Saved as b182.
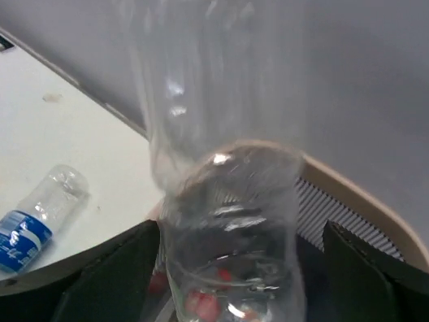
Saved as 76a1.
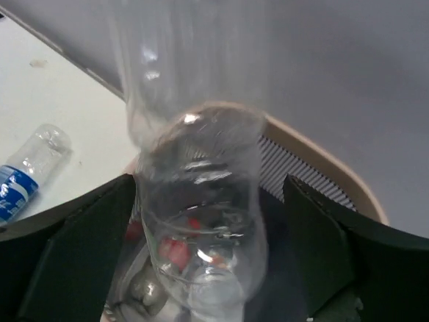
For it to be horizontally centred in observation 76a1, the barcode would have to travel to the right.
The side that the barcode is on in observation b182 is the left.
